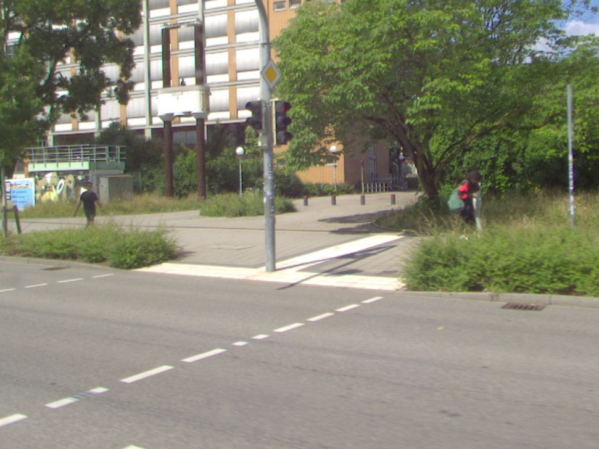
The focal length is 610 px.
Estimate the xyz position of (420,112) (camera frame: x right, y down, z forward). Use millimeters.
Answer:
(2769, -2466, 13705)

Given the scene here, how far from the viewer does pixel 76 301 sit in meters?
9.21

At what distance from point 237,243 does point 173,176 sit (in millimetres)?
22878

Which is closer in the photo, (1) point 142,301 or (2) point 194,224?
(1) point 142,301

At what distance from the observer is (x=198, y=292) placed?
9866 millimetres

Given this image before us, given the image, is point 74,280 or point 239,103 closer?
point 74,280

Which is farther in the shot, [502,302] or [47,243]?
[47,243]

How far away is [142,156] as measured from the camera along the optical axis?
44743 millimetres

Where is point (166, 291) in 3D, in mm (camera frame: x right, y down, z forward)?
(-2130, 1033, 9895)

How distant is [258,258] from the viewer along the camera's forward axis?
13283 mm

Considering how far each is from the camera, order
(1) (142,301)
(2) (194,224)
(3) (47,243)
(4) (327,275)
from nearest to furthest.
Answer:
(1) (142,301), (4) (327,275), (3) (47,243), (2) (194,224)

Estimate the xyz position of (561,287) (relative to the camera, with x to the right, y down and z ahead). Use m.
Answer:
(3.58, 0.83, 8.24)

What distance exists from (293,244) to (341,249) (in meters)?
1.69

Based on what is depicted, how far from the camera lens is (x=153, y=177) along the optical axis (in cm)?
4267

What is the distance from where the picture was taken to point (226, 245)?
15920 mm

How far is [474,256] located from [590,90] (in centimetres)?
787

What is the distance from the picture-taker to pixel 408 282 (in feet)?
31.3

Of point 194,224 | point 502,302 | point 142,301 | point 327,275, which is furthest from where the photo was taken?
point 194,224

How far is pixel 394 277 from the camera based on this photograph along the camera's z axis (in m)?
10.4

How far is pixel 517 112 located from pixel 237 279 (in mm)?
10396

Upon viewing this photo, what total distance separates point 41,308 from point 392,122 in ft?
42.4

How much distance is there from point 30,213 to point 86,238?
18294mm

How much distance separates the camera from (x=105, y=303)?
8.98m
